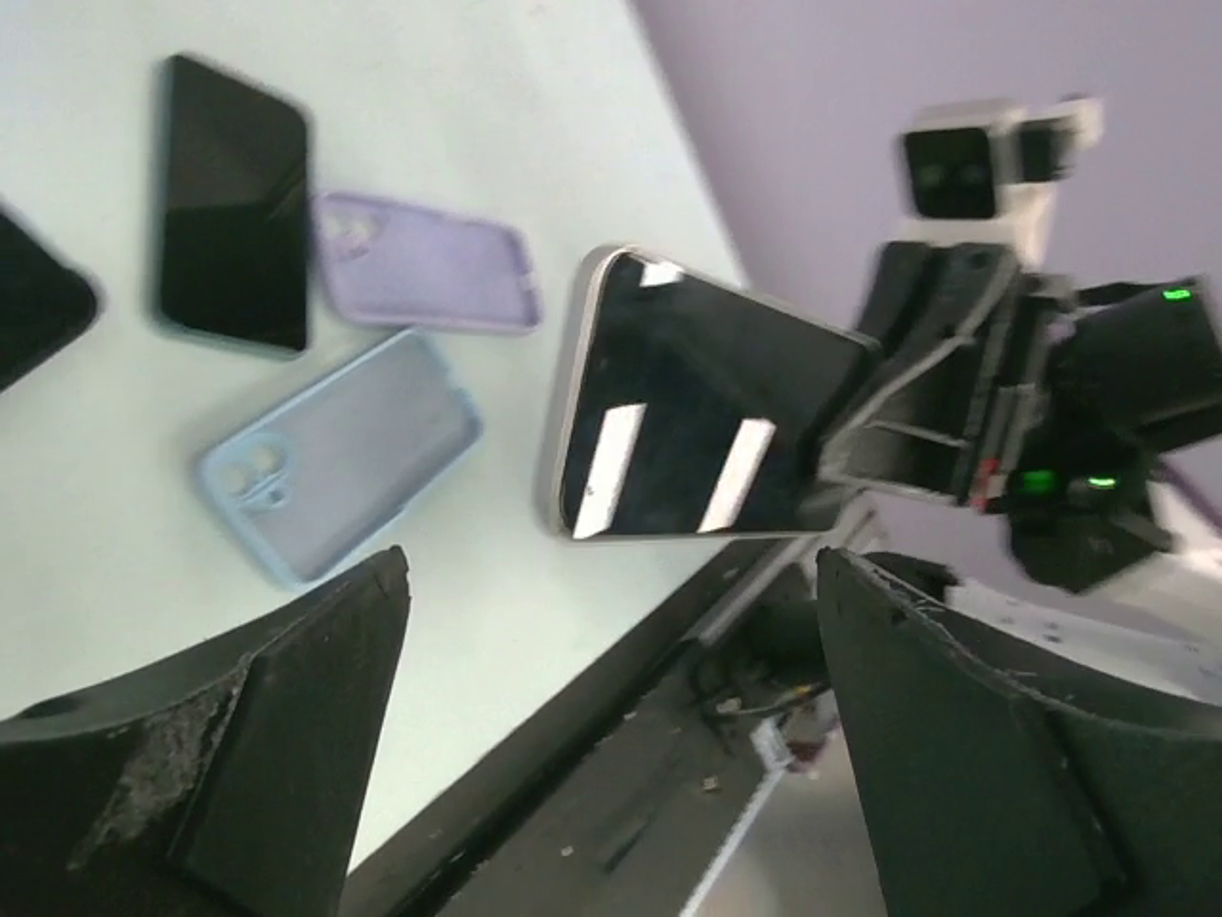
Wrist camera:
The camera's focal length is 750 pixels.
Can I get the width of the phone at (x=235, y=170) in millimetres? 67 millimetres.
Camera-to-lilac case at (x=401, y=266) range in millimetres? 424 millimetres.
